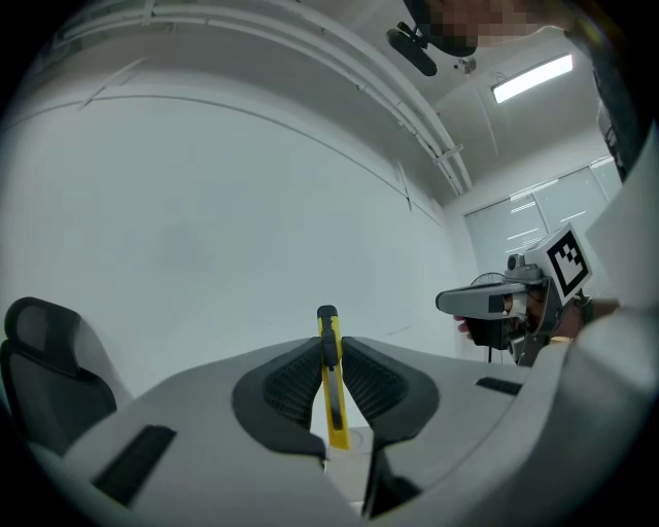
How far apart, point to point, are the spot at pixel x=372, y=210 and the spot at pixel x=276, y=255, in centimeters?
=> 64.9 cm
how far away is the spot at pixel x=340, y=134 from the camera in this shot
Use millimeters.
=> 978 mm
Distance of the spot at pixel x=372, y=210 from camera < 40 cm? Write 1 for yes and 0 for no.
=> 0
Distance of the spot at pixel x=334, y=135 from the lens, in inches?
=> 36.3 in
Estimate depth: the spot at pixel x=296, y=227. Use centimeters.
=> 57.7 cm
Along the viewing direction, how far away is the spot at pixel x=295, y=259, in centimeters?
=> 54.8 cm
